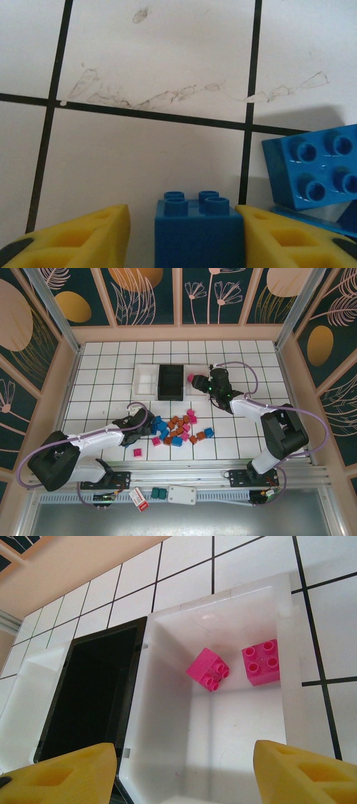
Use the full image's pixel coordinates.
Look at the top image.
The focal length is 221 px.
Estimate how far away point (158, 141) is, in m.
0.110
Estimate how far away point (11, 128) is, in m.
0.106
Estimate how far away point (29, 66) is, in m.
0.109
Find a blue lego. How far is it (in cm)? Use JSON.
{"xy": [198, 237], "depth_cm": 7.8}
